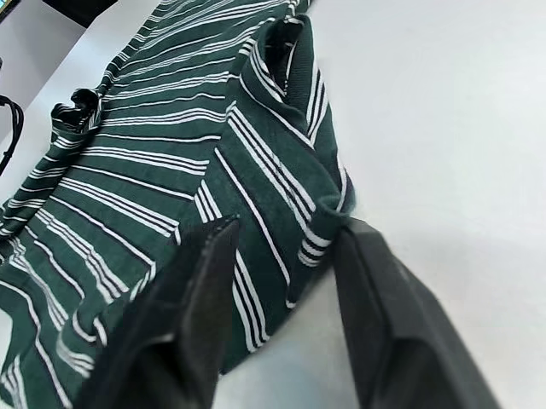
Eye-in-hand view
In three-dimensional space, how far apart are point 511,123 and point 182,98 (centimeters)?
23.1 centimeters
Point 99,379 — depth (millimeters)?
48 millimeters
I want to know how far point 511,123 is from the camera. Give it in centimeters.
9.5 centimeters
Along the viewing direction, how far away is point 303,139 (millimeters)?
129 millimeters
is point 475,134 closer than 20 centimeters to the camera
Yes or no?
Yes
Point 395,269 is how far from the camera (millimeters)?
63 millimeters
